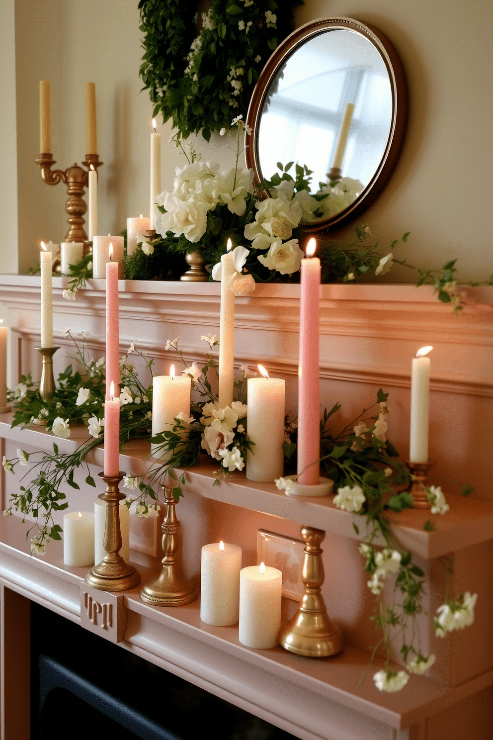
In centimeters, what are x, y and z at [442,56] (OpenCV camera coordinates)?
(27, -42, 94)

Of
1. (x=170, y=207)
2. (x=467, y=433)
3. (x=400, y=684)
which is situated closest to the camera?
(x=400, y=684)

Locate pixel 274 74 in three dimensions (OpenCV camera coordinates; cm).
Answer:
(4, -48, 113)

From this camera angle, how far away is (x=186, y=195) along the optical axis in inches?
42.1

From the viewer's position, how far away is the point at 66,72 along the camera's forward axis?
166 cm

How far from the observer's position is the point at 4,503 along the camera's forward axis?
162 cm

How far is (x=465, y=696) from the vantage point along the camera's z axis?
33.7 inches

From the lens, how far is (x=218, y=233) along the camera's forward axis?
3.54ft

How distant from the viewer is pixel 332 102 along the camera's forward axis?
1.04 meters

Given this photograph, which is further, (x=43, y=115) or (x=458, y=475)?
(x=43, y=115)

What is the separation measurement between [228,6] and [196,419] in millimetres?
674

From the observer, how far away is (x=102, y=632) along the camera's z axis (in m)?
1.16

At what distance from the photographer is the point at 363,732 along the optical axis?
857mm

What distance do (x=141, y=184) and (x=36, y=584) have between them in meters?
0.84

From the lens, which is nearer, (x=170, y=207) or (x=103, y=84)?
(x=170, y=207)

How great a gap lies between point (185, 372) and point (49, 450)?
47 centimetres

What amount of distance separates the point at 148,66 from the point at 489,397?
908 mm

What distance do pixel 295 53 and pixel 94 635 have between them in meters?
1.12

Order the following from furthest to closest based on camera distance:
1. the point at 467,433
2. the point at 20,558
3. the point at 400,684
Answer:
the point at 20,558, the point at 467,433, the point at 400,684

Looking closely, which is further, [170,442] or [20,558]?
[20,558]

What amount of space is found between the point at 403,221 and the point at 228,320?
11.4 inches

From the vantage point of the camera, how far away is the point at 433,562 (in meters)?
0.85

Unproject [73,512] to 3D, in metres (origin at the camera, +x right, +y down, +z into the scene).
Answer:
(-0.34, 0.28, 1.38)
